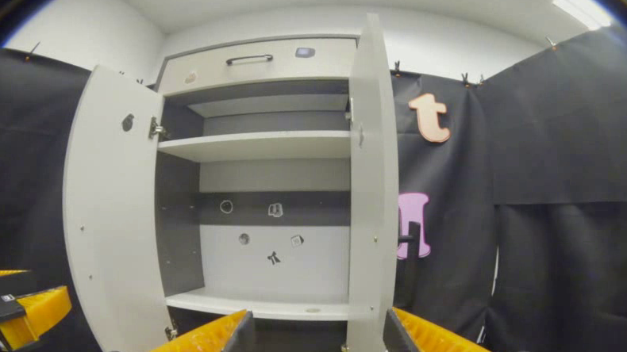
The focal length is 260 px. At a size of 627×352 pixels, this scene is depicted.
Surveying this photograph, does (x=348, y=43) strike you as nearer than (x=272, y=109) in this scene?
Yes

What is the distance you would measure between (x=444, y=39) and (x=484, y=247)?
4.587 ft

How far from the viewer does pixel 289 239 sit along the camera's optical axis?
2.681ft

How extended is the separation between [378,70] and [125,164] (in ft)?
1.68

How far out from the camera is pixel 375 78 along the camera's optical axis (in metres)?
0.28

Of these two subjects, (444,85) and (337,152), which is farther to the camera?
(444,85)

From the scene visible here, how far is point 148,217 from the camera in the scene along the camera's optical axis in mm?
509

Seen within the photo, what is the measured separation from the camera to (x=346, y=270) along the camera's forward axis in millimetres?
797

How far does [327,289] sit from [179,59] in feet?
3.14

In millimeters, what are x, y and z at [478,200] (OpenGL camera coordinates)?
(751, -99, -986)

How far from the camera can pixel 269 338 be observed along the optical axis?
0.67 meters

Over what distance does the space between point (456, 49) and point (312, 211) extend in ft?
4.64

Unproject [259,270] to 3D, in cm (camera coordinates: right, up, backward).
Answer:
(-18.8, -36.4, -80.3)

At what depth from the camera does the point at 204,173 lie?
840mm

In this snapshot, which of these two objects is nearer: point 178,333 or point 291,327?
point 178,333

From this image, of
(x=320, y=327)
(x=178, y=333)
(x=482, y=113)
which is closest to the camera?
(x=178, y=333)

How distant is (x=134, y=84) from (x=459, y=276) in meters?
1.41

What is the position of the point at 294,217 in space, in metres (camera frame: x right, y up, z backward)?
(-0.062, -0.155, -0.826)

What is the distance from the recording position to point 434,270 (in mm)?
962

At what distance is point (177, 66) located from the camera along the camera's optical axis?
0.58 metres

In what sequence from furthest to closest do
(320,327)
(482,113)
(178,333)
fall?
(482,113) > (320,327) > (178,333)

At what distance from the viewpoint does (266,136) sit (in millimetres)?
543

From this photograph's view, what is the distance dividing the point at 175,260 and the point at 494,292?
1368 millimetres
